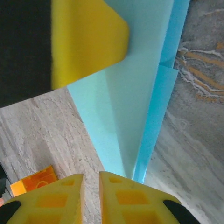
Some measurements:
Query: Which way, and how far, should the hand shift sideways to be centered on the orange cube at (36, 182)? Answer in a sentence.
Result: In the left-right direction, the orange cube at (36, 182) is displaced from the claw by 0.049m to the left.
Query: What's the along-axis gap between the gripper tips and the orange cube at (36, 182)? Answer in a sentence.
Result: Along the tool axis, the orange cube at (36, 182) sits beyond the tool tip by 0.051m.
